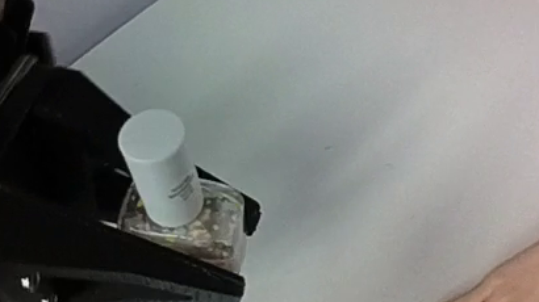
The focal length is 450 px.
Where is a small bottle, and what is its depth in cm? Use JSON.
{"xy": [187, 214], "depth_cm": 12.0}
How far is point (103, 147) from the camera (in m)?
0.133
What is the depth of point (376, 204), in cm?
39.5
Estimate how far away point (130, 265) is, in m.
0.116
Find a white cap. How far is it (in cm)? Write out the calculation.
Location: (151, 138)
Edge pixels: (134, 180), (188, 158)
Span in pixels = √((188 - 134)² + (180 - 158)²) = 58 px
Actual span ≈ 1.4 cm
Distance = focal length × actual span / span in pixels = 450 × 1.4 / 58 = 10.9 cm
